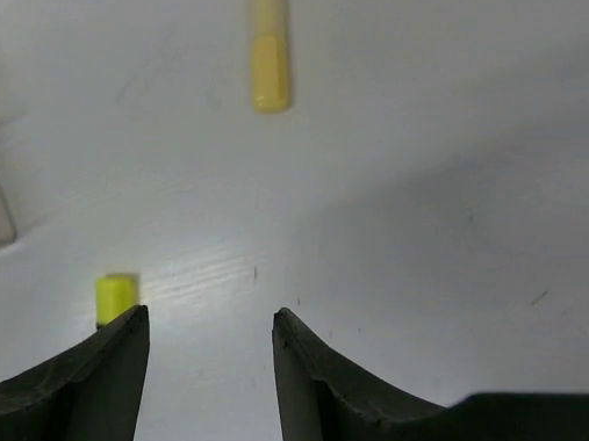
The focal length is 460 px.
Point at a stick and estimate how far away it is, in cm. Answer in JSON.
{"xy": [268, 55], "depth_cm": 29.3}
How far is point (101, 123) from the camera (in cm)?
32.8
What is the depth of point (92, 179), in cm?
33.4
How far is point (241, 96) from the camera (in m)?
0.308
